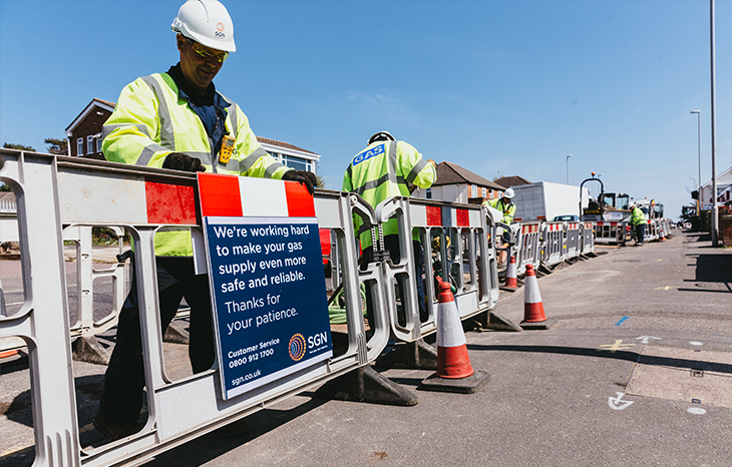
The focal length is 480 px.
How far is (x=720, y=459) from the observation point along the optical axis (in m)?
2.29

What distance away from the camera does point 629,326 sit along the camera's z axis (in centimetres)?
539

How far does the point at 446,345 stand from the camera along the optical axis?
3666 mm

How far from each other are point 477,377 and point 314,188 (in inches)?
75.1

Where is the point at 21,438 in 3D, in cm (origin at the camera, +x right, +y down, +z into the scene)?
(-216, 129, 301)

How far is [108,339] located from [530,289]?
16.7 ft

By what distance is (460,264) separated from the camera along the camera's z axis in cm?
518

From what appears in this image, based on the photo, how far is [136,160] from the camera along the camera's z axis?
2.38 meters

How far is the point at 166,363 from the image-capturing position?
4668mm

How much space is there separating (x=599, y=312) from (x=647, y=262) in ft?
24.6

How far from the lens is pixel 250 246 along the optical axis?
8.43ft

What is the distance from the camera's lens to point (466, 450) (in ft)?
8.35

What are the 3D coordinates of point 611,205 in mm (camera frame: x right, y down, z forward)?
(16508, -1857, 32344)

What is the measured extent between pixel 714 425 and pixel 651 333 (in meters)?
2.51

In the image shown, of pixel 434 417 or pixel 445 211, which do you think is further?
pixel 445 211

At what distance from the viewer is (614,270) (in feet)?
36.4

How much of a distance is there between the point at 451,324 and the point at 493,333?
82.7 inches

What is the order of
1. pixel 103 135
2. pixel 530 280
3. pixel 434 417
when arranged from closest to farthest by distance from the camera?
pixel 103 135 → pixel 434 417 → pixel 530 280

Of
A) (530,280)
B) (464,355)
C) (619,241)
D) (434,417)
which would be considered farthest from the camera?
(619,241)

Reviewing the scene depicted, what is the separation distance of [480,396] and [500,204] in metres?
8.83

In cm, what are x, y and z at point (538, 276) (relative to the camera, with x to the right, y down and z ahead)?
(390, 96, 1082)

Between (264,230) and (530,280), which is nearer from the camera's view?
(264,230)

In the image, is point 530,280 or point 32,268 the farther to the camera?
point 530,280
